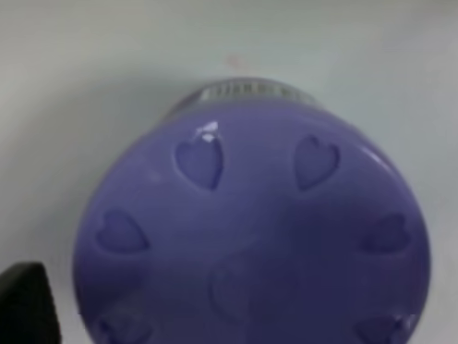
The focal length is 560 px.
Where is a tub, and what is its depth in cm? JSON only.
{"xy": [253, 224], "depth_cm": 11.2}
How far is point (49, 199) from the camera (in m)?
0.172
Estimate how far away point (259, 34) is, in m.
0.159
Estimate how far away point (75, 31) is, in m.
0.158
